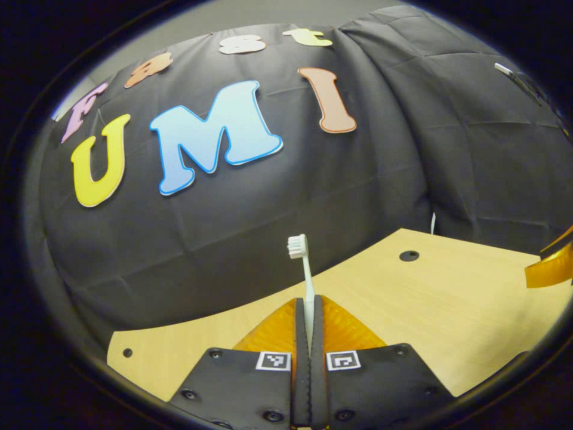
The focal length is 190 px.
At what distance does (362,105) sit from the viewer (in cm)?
58.0

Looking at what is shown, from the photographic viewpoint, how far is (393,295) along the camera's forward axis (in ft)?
1.054

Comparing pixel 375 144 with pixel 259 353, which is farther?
pixel 375 144

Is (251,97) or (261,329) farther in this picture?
(251,97)

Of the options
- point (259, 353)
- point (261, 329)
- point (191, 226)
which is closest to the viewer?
point (259, 353)

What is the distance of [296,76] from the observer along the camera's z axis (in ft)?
1.878

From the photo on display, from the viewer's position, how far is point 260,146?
0.556 meters

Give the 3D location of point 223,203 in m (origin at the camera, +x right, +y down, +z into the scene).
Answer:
(-0.186, -0.039, 0.541)

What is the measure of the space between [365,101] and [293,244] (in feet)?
2.461

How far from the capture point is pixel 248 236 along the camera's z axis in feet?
1.818

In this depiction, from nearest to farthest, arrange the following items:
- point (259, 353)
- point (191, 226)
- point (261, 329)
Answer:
1. point (259, 353)
2. point (261, 329)
3. point (191, 226)

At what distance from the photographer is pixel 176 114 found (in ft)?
1.622

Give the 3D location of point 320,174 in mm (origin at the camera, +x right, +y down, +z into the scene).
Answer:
(104, -143, 572)

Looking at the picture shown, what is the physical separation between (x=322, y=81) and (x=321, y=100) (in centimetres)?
12.5

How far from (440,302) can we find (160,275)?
0.739 metres

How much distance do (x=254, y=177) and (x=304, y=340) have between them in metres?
0.539

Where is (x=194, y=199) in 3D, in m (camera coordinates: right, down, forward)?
(-0.276, -0.053, 0.522)

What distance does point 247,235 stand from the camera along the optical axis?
554 mm

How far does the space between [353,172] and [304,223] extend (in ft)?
0.833

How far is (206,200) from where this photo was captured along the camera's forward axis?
0.530 metres

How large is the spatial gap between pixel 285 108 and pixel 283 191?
327mm

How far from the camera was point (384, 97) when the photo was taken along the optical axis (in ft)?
1.877
